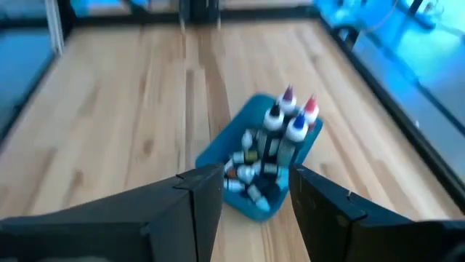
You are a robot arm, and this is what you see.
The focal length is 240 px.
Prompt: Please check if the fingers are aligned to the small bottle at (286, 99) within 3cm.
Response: No.

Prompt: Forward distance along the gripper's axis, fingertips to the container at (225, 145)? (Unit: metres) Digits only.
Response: 0.249

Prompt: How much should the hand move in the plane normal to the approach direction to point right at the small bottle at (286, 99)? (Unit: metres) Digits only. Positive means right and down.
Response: 0.061, 0.022

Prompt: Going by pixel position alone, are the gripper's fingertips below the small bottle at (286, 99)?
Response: Yes.

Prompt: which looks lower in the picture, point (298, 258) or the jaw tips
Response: Point (298, 258).

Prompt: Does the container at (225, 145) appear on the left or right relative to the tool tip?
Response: left

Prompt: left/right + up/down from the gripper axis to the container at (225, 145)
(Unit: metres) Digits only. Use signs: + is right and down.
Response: -0.030, 0.098

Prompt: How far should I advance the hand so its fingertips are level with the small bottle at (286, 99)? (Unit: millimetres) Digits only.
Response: 246

